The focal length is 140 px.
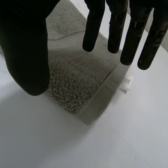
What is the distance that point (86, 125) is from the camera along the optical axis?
0.151 meters

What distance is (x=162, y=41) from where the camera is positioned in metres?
0.560

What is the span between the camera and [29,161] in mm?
108

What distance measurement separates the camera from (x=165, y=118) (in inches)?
9.49

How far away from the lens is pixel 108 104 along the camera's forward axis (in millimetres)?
185

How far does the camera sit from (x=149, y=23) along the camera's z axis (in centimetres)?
55.8
